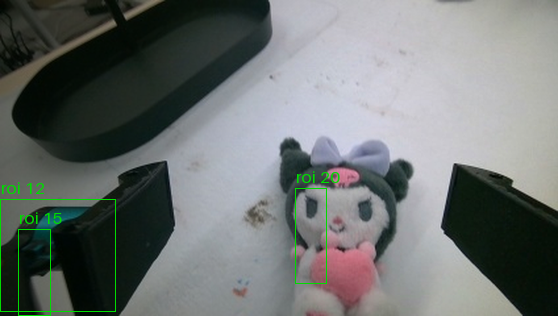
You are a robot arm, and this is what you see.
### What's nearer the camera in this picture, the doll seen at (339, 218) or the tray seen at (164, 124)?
doll

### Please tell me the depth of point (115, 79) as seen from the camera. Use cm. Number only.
31.9

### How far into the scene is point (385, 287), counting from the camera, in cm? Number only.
17.1

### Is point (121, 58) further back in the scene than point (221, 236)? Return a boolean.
True

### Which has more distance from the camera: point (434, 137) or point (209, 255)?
point (434, 137)

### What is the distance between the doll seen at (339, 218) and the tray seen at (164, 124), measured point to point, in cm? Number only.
18.8

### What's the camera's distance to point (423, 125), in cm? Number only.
24.5

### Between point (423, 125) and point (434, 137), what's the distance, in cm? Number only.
1.5

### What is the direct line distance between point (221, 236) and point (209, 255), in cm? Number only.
1.5

